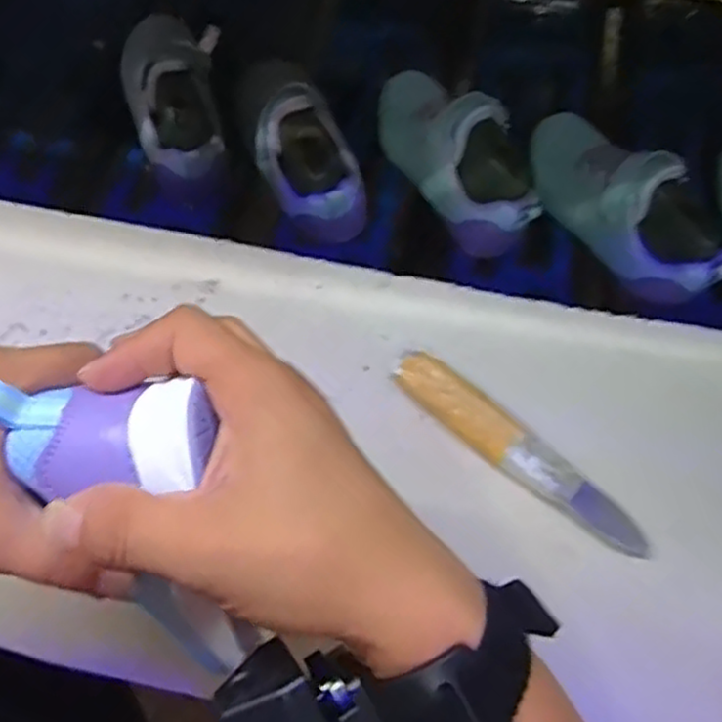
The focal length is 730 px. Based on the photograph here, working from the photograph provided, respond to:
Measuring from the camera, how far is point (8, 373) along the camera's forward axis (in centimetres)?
26.4

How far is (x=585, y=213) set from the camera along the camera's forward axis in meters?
0.561

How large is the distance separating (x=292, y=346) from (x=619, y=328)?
20.9cm

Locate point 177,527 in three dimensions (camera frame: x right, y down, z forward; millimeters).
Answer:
(-56, 50, 221)

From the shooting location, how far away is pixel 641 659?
15.66 inches

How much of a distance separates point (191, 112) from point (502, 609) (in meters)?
0.433

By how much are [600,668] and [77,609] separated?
27.8 centimetres

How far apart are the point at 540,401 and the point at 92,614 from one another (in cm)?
28.7

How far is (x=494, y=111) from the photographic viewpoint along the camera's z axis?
53.8 centimetres

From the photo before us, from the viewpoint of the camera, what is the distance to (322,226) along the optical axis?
0.550 m

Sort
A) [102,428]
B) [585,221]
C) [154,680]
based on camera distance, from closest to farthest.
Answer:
[102,428] → [154,680] → [585,221]

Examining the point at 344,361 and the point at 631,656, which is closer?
the point at 631,656

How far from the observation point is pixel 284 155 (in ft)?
1.762

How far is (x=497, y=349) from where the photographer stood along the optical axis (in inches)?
18.49

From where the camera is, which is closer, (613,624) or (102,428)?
(102,428)

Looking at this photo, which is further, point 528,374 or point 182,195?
point 182,195

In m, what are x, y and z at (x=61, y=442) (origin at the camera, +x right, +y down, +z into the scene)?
(-0.106, 0.029, 0.253)

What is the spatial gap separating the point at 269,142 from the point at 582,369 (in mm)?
279

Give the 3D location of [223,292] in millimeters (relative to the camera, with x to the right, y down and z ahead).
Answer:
(-92, -46, 478)

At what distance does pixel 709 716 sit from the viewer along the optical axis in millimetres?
386

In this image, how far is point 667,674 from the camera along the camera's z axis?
39.4cm

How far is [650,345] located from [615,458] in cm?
7.7

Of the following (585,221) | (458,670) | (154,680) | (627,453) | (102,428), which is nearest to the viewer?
(458,670)
